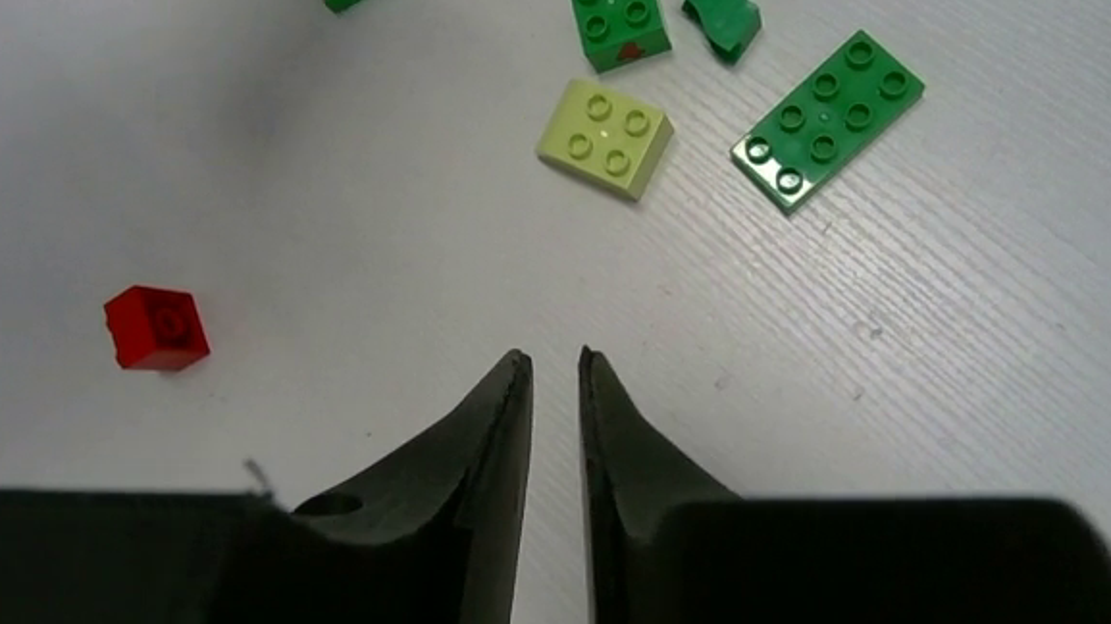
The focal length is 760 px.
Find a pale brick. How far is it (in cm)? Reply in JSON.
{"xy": [605, 135], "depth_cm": 27.9}
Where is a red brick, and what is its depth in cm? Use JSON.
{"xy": [156, 328], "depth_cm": 31.9}
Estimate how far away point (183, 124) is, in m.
0.362
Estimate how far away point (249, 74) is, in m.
0.355
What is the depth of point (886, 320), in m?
0.262
